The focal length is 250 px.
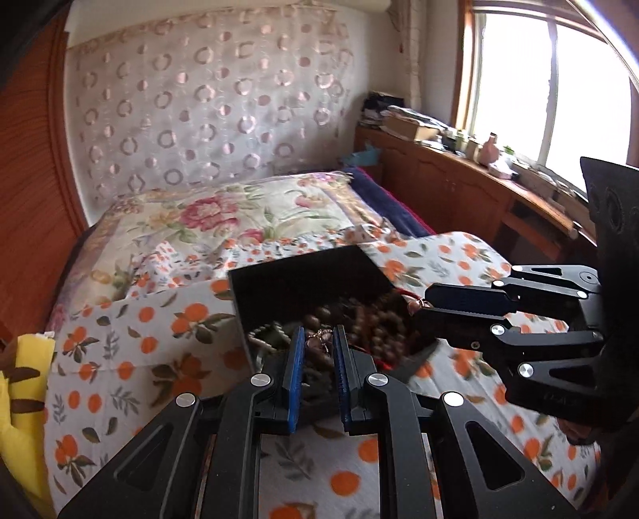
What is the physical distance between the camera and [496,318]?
96 mm

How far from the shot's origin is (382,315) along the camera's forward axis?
0.631 feet

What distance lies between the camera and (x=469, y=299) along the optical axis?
125 mm

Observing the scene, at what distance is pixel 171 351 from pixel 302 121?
1.99 metres

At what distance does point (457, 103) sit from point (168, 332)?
6.871 feet

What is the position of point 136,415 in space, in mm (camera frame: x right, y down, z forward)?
(-154, 122, 137)

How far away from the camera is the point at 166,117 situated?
1.27 m

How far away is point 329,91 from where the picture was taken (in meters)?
1.61

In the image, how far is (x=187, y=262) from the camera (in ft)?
2.25

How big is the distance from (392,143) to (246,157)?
44.89 inches

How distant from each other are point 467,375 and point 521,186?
144.5 cm

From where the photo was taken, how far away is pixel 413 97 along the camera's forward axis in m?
1.53

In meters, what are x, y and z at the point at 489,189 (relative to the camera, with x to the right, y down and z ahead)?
(0.902, -0.435, 1.029)

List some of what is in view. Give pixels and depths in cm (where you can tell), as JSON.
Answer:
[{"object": "floral quilt", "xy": [224, 212], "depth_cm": 95.1}, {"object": "small metal trinket", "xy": [318, 340], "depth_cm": 17.8}, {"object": "yellow plush toy", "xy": [20, 379]}, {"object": "orange-print bedspread", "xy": [120, 351], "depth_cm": 17.9}, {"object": "wooden cabinet", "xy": [447, 188], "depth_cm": 128.6}]

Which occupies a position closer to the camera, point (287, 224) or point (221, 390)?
point (221, 390)

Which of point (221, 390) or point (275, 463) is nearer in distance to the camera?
point (275, 463)

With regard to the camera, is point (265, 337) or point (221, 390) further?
point (265, 337)

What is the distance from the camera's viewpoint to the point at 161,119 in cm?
126.5
